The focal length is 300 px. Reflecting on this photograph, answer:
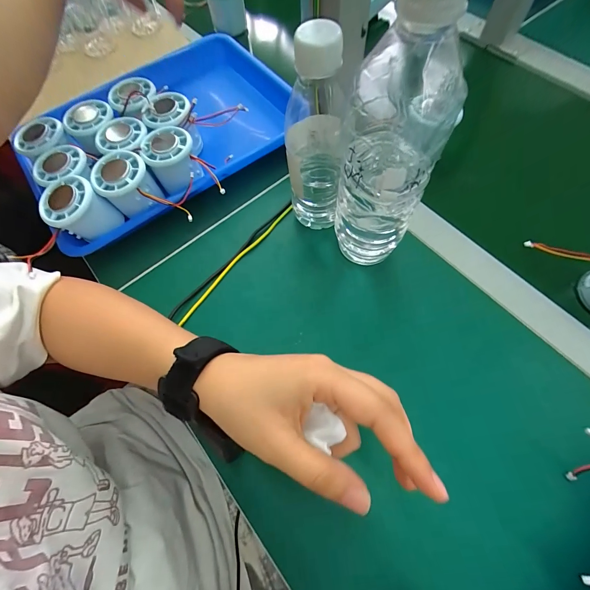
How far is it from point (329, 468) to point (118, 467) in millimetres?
281

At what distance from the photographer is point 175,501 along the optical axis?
0.34 meters

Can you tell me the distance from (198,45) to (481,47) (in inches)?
16.65

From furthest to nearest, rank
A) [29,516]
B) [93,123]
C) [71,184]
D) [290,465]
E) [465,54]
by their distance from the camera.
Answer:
1. [465,54]
2. [93,123]
3. [71,184]
4. [29,516]
5. [290,465]

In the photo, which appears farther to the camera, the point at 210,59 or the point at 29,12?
the point at 210,59

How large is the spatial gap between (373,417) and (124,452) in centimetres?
32.8

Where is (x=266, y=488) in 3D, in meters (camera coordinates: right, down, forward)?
(-0.024, 0.166, 0.262)

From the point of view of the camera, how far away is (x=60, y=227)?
304 millimetres

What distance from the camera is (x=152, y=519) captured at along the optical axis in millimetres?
306

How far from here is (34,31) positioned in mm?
319

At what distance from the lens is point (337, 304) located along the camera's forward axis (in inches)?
12.56

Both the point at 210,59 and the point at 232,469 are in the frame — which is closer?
the point at 232,469

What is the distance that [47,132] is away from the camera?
1.160ft

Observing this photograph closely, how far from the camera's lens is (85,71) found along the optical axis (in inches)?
20.56

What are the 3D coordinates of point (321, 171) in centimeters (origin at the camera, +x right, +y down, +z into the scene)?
(2.8, -13.0, 32.2)

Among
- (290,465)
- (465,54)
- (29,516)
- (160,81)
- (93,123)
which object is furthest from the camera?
(465,54)

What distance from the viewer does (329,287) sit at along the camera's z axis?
1.059ft

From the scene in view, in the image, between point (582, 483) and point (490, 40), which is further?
point (490, 40)

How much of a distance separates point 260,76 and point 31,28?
254 mm

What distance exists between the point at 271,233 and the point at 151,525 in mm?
322

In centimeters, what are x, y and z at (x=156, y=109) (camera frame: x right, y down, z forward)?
(-15.8, -21.1, 34.7)

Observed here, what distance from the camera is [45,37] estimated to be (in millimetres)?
319

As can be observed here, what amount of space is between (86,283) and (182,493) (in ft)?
0.84
